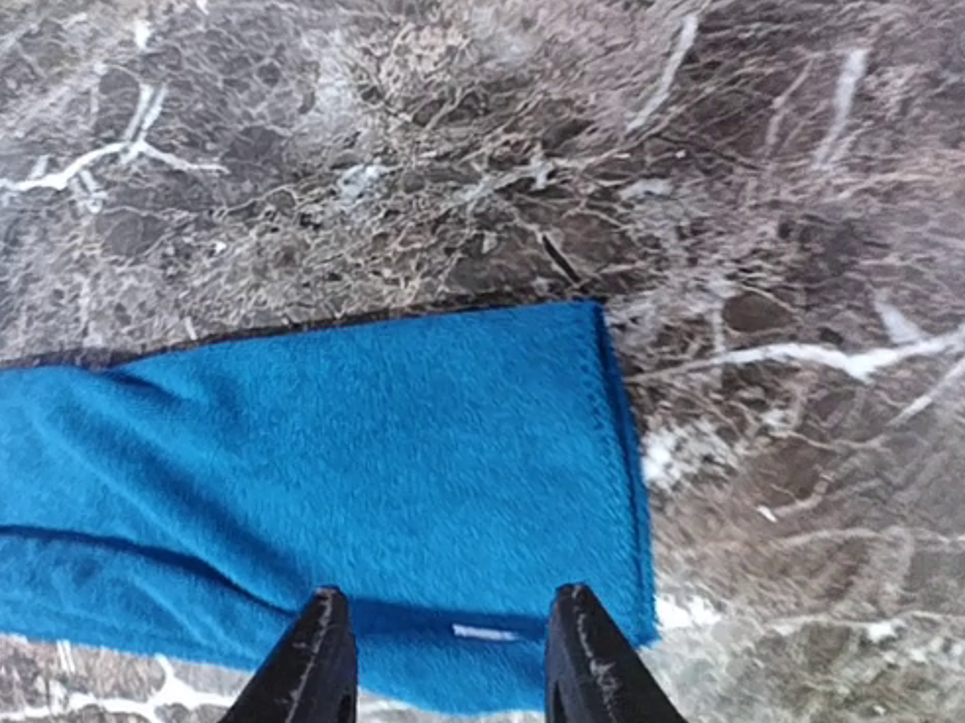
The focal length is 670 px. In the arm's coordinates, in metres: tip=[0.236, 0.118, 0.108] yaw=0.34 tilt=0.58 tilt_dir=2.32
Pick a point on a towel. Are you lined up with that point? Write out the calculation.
Towel: at (437, 468)
Going straight down, the gripper lands at: (535, 484)
Offset right in the picture ≈ -0.029 m
Offset up in the picture ≈ 0.003 m
Picture right, in the arm's axes = (cos(yaw), sin(yaw)) = (cos(0.34), sin(0.34)) = (0.943, 0.333)
Picture up, in the arm's axes = (-sin(yaw), cos(yaw)) = (-0.333, 0.943)
Move = offset right × picture right + offset up × picture up = -0.029 × (0.943, 0.333) + 0.003 × (-0.333, 0.943) = (-0.028, -0.007) m
New position = tip + move = (0.236, 0.118) + (-0.028, -0.007) = (0.208, 0.111) m
Length of the move = √((-0.028)² + (-0.007)²) = 0.029 m
Lined up (within 0.02 m)? 0.029 ≥ 0.02, so no
